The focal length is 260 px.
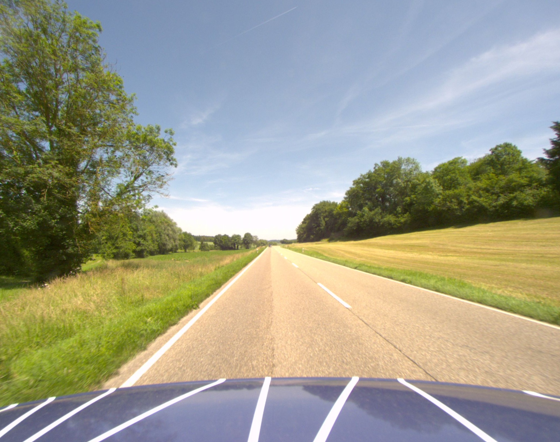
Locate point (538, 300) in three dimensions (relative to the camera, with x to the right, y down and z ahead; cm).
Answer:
(993, 310, 1014)

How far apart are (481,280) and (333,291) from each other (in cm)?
1053

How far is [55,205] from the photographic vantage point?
53.9 ft

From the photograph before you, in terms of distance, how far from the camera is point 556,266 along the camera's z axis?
16.3 metres

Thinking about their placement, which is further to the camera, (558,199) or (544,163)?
(544,163)

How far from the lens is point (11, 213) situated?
17.1 m

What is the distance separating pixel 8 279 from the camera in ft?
72.6

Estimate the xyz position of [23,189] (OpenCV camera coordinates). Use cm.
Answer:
(-1812, -215, 1774)

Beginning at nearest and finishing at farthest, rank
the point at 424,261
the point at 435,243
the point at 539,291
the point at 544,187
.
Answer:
the point at 539,291, the point at 424,261, the point at 435,243, the point at 544,187

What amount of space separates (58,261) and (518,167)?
3359 inches

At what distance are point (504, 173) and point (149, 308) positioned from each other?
3610 inches

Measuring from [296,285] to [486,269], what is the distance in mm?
14532

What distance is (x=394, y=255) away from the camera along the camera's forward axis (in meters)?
32.8

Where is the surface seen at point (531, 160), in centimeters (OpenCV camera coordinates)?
(5594, -1297, 6223)

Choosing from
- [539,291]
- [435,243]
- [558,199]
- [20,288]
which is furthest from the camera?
[558,199]

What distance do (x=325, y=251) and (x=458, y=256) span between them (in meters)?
24.8

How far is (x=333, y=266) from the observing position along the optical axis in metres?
20.9

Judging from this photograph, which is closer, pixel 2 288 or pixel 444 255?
pixel 2 288

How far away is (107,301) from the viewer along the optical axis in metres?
9.39

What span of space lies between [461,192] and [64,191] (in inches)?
2928

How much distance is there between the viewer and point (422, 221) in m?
73.0

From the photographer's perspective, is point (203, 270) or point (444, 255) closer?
point (203, 270)

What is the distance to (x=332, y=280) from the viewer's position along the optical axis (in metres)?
12.3
